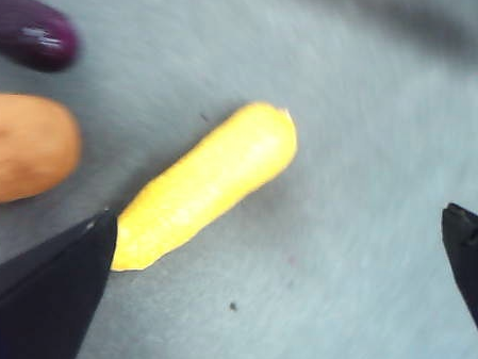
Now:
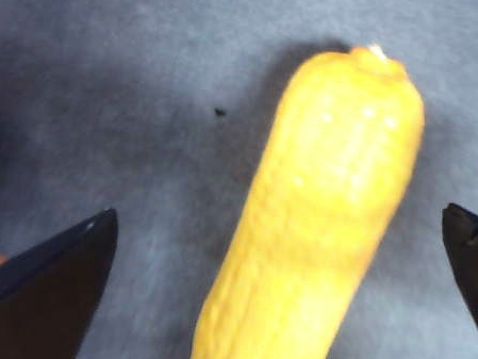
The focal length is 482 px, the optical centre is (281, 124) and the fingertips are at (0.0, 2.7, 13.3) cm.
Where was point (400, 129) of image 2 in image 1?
[289, 137]
